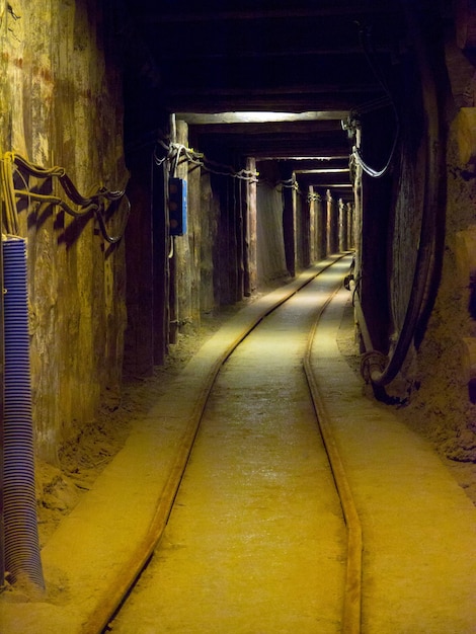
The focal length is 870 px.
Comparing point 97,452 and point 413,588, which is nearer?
point 413,588

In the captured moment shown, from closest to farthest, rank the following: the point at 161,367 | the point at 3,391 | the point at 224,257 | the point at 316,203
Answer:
1. the point at 3,391
2. the point at 161,367
3. the point at 224,257
4. the point at 316,203

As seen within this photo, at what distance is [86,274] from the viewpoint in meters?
7.09

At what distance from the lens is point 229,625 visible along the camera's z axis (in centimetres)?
400

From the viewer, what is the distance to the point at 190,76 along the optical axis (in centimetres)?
1102

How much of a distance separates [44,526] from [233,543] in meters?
1.19

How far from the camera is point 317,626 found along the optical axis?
3979mm

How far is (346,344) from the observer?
13.9 metres

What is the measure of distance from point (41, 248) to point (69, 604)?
2.49 m

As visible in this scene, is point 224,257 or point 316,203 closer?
point 224,257

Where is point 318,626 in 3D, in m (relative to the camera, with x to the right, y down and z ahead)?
(0.37, 1.42, 3.98)

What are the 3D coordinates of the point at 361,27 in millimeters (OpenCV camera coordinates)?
(1261, -2962, 8906)

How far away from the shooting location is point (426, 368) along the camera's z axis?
7.91 m

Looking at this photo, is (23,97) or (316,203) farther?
(316,203)

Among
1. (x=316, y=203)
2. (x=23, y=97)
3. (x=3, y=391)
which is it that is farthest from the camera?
(x=316, y=203)

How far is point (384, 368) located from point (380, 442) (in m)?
1.93

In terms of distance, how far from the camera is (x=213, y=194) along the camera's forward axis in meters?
18.0

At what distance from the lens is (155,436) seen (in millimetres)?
7840

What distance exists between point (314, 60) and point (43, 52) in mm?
5574

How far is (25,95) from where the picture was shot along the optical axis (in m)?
5.45

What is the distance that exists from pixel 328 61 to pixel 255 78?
0.93 m

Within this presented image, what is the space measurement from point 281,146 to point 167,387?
10026 mm

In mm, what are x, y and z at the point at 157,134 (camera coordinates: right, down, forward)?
(-1022, -2320, 11031)
